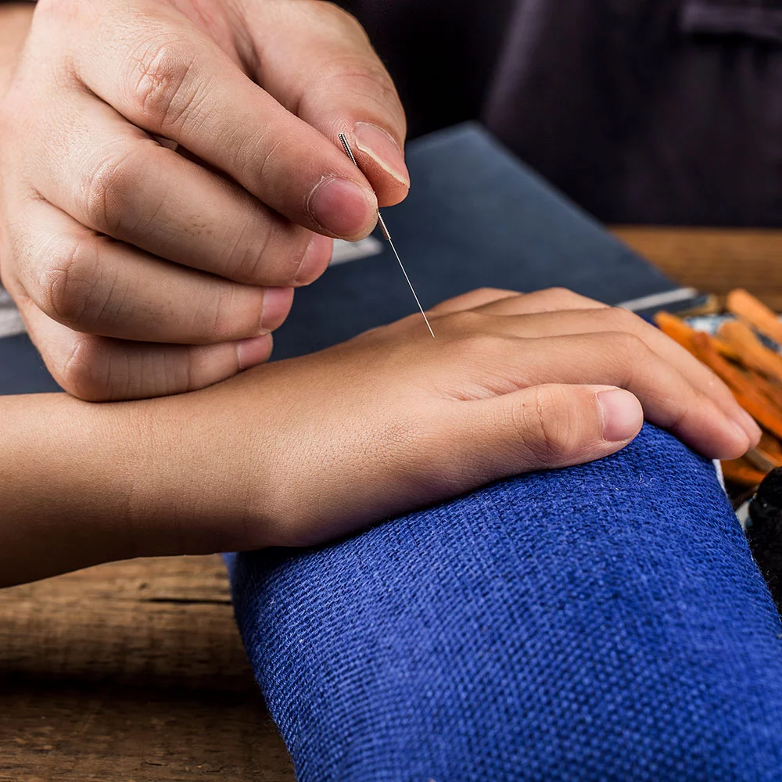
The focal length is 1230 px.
| the acupuncture needle range from camera (centimeters) | 27.6 |
| depth at the spot at (340, 50) (centimeters) | 29.9 |
| line length the acupuncture needle @ (388, 238) to the spot at (340, 50) (centimeters) | 5.5 |
| the spot at (353, 219) → the spot at (175, 272) length (centimeters) | 4.5 |
| camera-to-spot at (175, 272) distance (centimeters) | 28.4 |
| the spot at (14, 417) observed depth (centimeters) | 30.1 |
| camera depth of the spot at (353, 219) (centimeters) | 27.0 |
